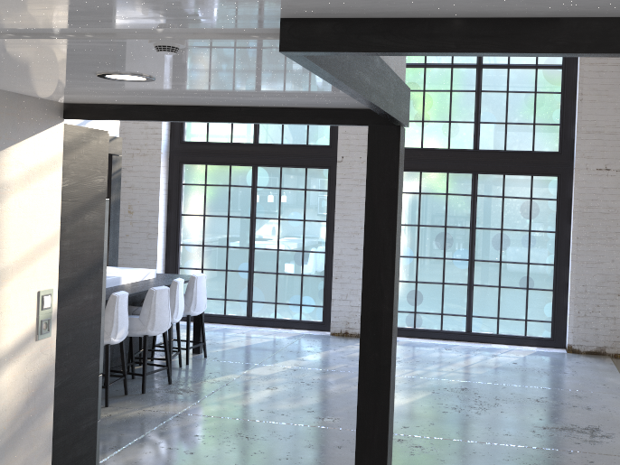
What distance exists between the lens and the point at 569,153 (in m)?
9.97

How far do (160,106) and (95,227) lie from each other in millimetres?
1055

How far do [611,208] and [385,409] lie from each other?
6763 millimetres

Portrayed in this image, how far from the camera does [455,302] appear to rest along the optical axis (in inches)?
412

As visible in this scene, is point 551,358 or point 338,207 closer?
point 551,358

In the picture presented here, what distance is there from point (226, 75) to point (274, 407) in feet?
14.7

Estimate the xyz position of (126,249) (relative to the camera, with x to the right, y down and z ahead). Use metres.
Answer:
(-2.52, 0.23, 11.29)

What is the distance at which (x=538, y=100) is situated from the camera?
33.1 ft

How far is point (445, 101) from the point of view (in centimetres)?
1041

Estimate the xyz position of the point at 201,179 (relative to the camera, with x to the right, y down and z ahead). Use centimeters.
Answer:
(-152, -75, 1132)

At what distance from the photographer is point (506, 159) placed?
10.2 metres

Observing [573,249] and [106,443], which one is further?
[573,249]

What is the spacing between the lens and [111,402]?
23.1 feet

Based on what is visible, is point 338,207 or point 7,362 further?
point 338,207

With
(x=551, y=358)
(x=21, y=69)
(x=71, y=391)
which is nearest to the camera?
(x=21, y=69)

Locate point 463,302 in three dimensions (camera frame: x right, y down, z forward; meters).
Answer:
(2.01, 0.91, 10.45)

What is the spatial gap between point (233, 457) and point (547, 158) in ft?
20.2

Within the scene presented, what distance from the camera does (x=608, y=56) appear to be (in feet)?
5.95

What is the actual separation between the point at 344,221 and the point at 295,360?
2.28m

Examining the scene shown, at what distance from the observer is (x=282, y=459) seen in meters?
5.65

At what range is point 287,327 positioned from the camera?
36.1 ft

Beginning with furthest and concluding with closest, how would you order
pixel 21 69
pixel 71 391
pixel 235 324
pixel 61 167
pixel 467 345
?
pixel 235 324
pixel 467 345
pixel 71 391
pixel 61 167
pixel 21 69

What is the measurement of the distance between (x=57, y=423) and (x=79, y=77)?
7.31 ft
